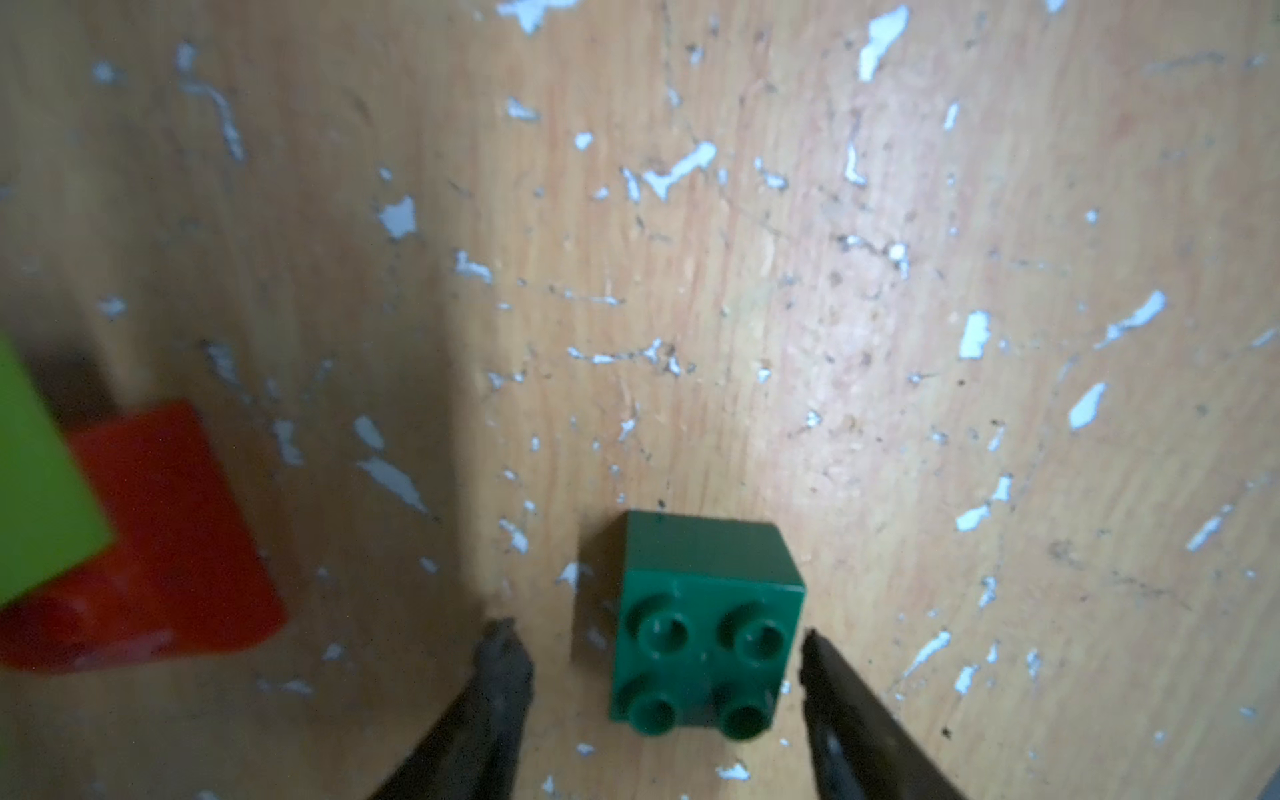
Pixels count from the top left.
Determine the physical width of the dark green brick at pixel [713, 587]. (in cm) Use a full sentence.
The real-world width of the dark green brick at pixel [713, 587] is close to 3.0 cm.
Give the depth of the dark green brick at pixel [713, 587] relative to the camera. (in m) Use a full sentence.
The camera is separated from the dark green brick at pixel [713, 587] by 0.075 m.
